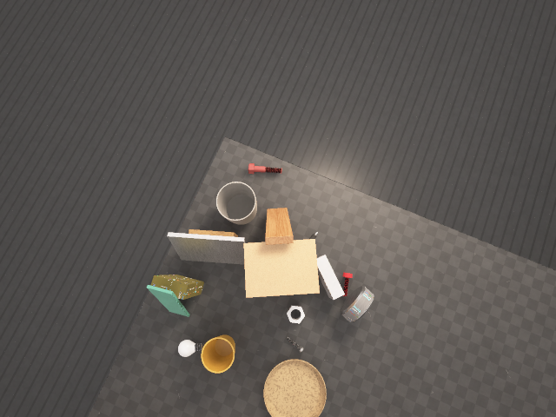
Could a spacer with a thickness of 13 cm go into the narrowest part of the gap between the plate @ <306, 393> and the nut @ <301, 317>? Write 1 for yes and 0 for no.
0

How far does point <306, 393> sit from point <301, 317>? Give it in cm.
17

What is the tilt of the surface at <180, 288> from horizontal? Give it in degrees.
1

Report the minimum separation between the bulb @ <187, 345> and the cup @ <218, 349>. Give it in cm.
2

